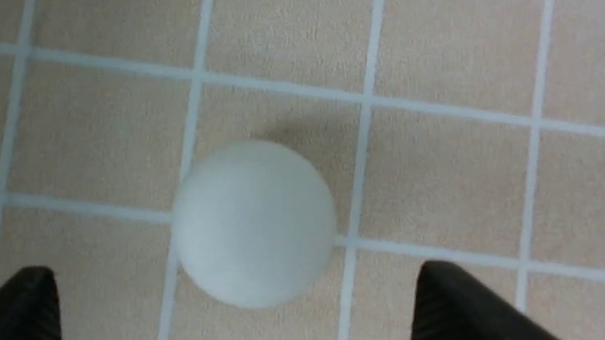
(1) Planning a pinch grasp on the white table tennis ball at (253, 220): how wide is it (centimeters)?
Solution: It's about 4 cm across.
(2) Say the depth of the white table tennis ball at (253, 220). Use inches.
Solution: 6 in from the camera.
